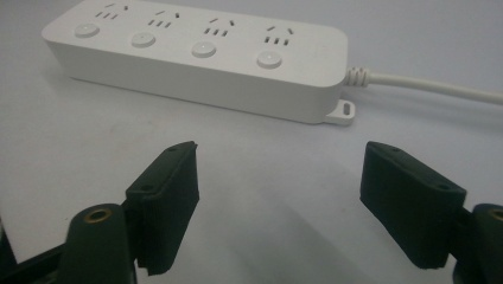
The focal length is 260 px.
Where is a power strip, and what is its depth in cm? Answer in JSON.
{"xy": [247, 63], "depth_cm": 15.5}
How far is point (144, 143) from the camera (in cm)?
15.7
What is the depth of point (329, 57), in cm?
15.8
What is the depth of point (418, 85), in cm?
16.7
